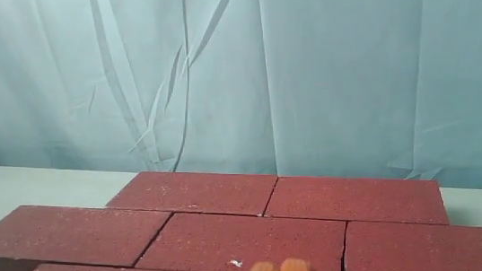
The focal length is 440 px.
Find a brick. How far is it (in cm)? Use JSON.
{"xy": [394, 200], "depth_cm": 60.6}
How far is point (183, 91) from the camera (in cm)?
80.6
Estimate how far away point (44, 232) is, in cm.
58.7
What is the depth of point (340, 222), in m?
0.568
